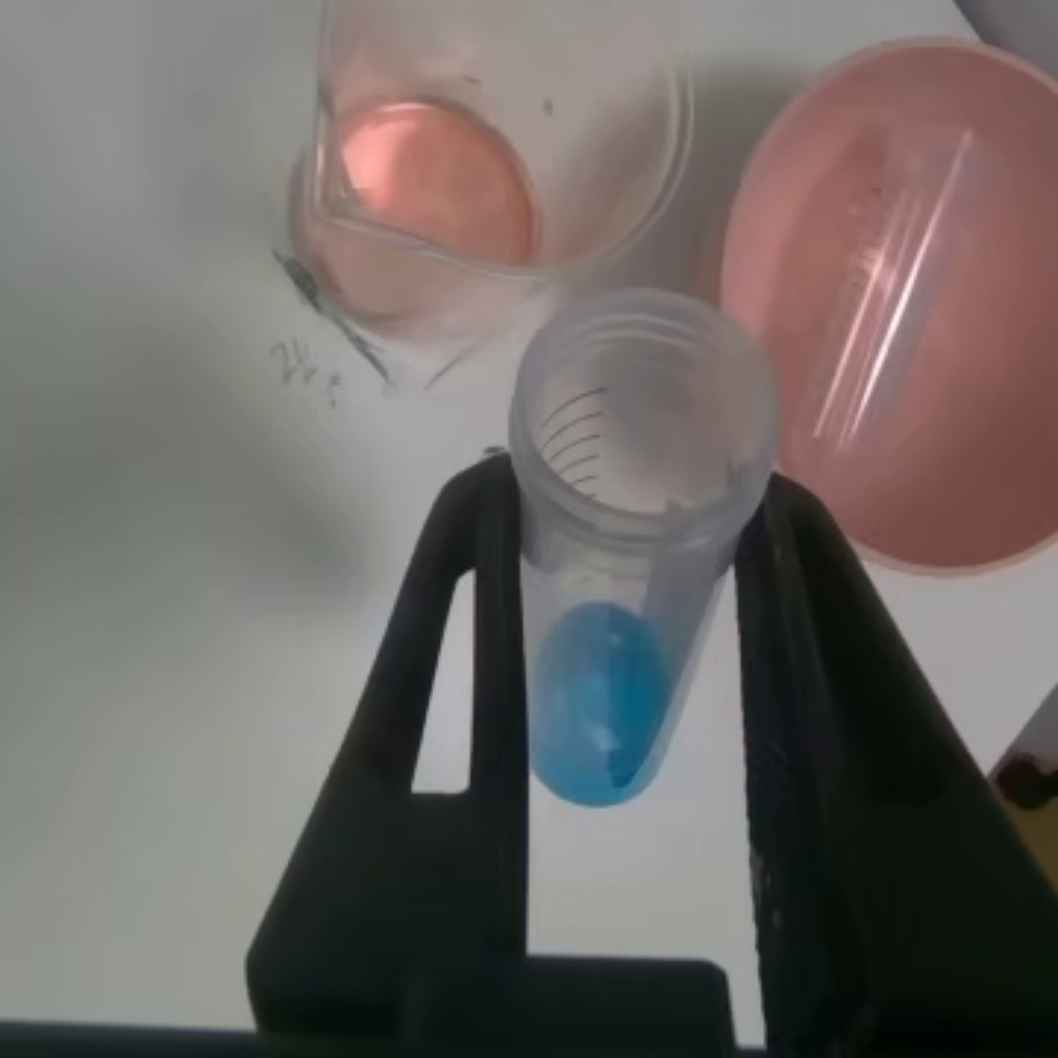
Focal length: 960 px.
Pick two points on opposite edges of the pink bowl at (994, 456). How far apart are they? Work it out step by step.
Real size: about 14.7 cm
Opposite edges: (854, 56), (1043, 544)
Apparent size = sqrt((1043 - 854)^2 + (544 - 56)^2) = 523 px
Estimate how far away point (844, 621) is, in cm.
9.6
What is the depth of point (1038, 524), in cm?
28.3
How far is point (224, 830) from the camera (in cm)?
28.3
